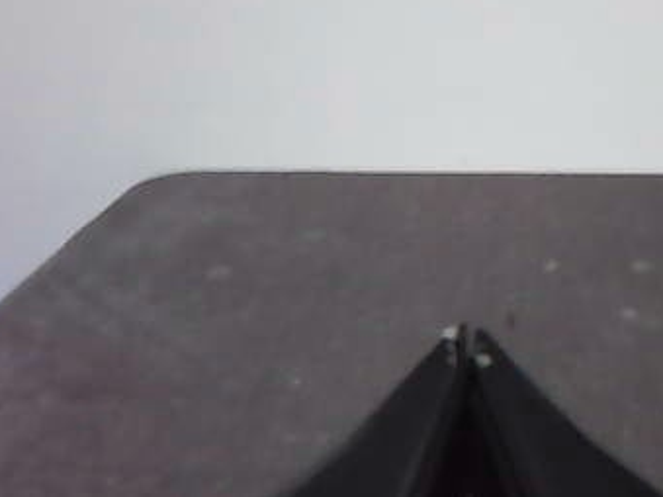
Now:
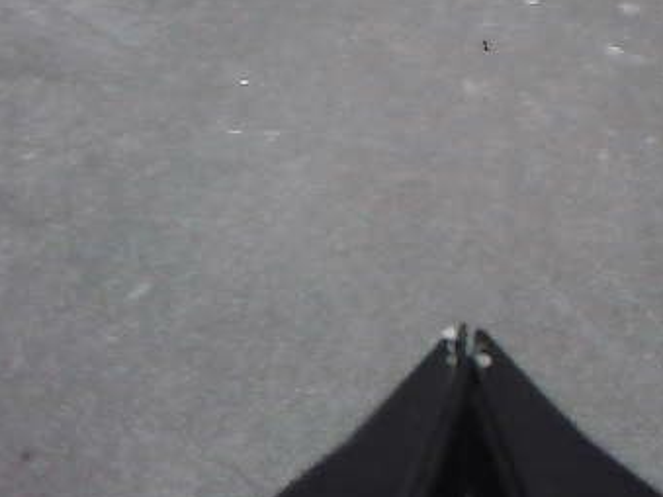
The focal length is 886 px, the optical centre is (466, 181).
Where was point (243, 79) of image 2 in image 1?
[295, 379]
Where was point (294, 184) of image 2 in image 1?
hidden
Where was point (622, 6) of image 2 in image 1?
[634, 265]
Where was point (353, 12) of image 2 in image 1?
[390, 296]
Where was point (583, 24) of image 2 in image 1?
[600, 288]
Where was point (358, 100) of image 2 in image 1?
hidden
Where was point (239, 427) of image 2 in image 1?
out of view
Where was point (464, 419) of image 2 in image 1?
on the gripper
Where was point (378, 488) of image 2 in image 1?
on the gripper
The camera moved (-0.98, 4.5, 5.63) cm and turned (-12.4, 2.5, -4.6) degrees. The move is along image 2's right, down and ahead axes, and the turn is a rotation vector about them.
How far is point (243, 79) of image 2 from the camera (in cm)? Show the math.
Match in image 1: (295, 379)
Lens distortion: small
Without the rotation = (295, 379) rotated by (12.4, -2.5, 4.6) degrees = (251, 170)
Parallax in y = 170 - 79 = 91 px
Pixels from centre = 170 - 181 = -11 px
Depth = (focal length · move down - pixels from centre · move ahead) / parallax = (886 · 4.5 - (-11) · 5.63) / 91 = (3987 - (-61.93)) / 91 = 4048.93 / 91 = 44.5 cm
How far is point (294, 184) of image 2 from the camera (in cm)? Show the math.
Match in image 1: hidden, so can't triangulate
Depth by eye ≈ 37.4 cm
